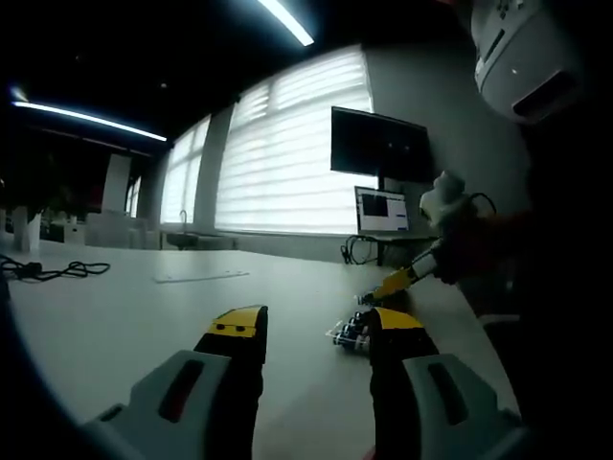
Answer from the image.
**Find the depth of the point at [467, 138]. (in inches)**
about 35.6 in

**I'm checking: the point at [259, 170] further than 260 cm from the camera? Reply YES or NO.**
NO

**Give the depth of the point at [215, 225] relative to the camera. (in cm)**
about 212.8 cm

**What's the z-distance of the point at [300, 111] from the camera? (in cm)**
about 169.8 cm

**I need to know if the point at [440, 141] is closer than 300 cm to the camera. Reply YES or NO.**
YES

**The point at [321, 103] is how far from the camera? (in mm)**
about 1584 mm

